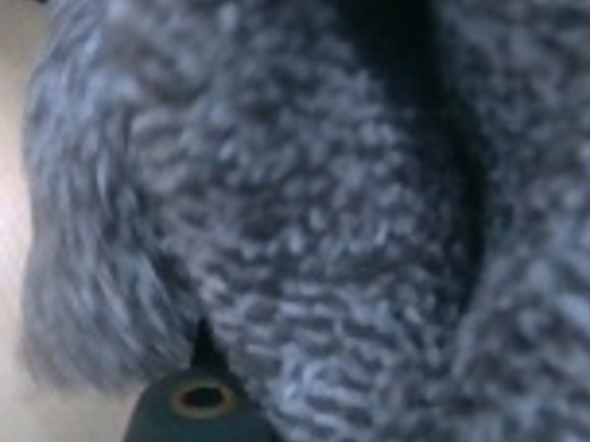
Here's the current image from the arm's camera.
Euclidean point (374, 331)–the grey fluffy cloth at (456, 195): 0.5 inches
lens-to-grey fluffy cloth at (456, 195) distance: 2.8 inches
point (374, 331) distance from lens: 2.9 inches
